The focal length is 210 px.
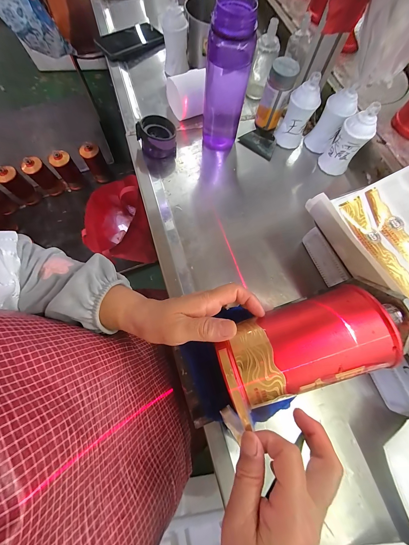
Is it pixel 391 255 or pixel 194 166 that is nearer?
pixel 391 255

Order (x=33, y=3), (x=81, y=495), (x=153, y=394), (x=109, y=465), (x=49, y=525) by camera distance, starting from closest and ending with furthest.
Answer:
1. (x=49, y=525)
2. (x=81, y=495)
3. (x=109, y=465)
4. (x=153, y=394)
5. (x=33, y=3)

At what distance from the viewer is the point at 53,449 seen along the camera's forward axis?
0.145m

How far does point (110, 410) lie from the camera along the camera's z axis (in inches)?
8.19

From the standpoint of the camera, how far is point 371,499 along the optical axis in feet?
0.883

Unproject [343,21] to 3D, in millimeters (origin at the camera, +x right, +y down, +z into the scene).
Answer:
(224, -405, 338)

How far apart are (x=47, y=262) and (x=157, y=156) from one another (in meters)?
0.290

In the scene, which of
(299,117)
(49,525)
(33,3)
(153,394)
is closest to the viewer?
(49,525)

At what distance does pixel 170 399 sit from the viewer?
303mm

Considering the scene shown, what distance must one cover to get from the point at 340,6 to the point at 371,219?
330 millimetres

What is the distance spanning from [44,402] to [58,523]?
7.4 cm

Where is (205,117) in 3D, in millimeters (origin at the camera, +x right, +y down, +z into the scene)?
(1, -312, 423)

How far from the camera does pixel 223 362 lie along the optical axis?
0.674ft

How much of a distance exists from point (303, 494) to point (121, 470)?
15.6 centimetres

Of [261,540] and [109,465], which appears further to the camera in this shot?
[109,465]

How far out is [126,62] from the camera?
524 mm

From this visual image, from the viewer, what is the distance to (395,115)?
0.463m

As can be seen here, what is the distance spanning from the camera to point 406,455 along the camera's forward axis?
0.257 metres

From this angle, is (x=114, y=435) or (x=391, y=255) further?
(x=391, y=255)

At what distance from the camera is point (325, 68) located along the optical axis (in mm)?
409

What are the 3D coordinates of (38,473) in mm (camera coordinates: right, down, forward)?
(-102, 124, 131)

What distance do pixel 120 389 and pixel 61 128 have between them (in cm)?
149.7

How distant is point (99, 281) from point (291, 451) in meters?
0.247
